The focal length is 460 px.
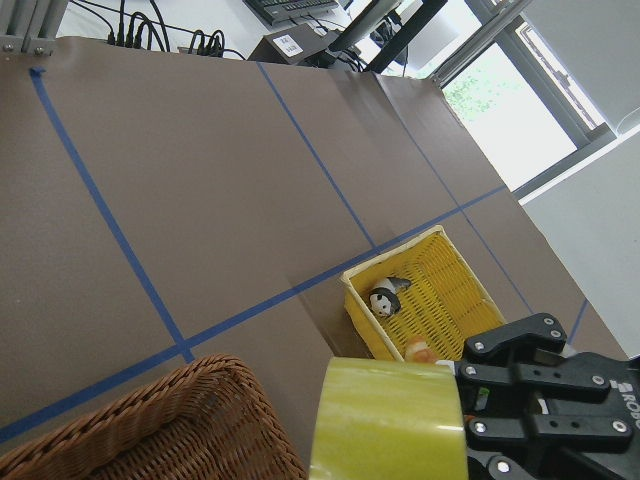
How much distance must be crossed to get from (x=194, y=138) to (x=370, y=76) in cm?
65.0

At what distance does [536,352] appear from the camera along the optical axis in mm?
236

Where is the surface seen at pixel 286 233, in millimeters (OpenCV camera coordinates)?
(-47, -12, 646)

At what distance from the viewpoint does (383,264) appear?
65.9 centimetres

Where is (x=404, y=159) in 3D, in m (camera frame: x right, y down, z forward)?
(0.185, -0.181, 1.020)

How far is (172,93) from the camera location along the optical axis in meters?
0.642

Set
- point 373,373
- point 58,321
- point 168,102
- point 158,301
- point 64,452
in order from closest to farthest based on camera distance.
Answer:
point 373,373
point 64,452
point 58,321
point 158,301
point 168,102

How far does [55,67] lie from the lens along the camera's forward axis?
0.535 m

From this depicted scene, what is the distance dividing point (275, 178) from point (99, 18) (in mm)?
391

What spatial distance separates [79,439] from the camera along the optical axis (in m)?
0.306

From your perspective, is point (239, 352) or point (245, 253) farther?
point (245, 253)

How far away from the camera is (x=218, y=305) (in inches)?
20.23

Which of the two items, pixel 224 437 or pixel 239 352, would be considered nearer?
pixel 224 437

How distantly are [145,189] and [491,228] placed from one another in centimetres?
86.6

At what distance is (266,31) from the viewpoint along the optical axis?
43.66 inches

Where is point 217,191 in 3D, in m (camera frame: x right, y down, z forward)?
(-0.133, -0.066, 0.602)

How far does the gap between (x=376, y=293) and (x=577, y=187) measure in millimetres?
1746

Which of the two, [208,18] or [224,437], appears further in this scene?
[208,18]

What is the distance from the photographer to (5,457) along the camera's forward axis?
277 mm

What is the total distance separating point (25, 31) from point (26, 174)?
16.6 centimetres

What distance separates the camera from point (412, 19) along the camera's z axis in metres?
1.093

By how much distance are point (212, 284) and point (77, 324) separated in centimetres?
14.9

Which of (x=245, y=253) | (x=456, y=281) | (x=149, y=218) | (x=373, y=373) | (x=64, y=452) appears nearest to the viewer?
(x=373, y=373)
